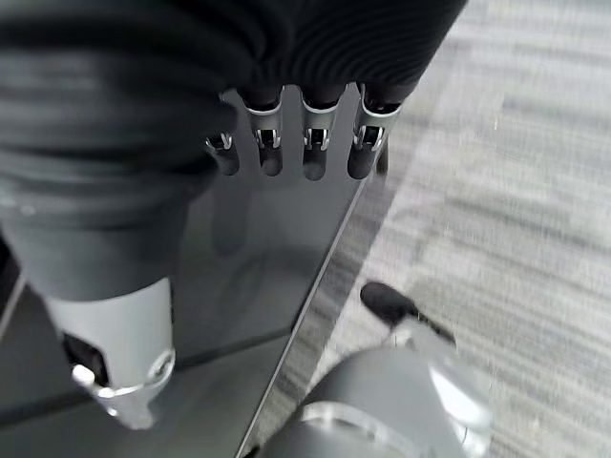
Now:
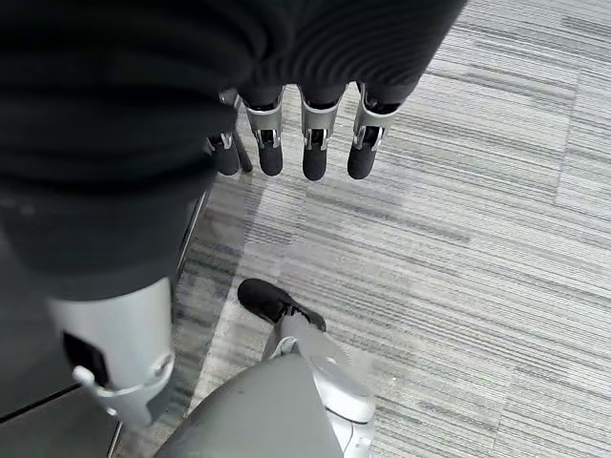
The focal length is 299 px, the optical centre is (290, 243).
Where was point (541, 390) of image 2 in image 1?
out of view
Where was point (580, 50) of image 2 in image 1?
out of view
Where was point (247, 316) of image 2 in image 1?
[368, 316]
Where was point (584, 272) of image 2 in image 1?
out of view
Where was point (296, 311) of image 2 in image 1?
[424, 322]
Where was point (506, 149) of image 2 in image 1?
out of view
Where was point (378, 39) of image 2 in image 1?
on the gripper
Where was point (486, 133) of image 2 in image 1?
out of view
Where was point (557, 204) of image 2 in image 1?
out of view
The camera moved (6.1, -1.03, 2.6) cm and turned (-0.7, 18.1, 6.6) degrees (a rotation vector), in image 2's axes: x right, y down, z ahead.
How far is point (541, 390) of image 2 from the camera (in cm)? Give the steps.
Match in image 1: out of view, so can't triangulate
Depth by eye ≈ 50.8 cm
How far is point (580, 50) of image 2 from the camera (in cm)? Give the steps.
Match in image 1: out of view, so can't triangulate
Depth by eye ≈ 57.4 cm
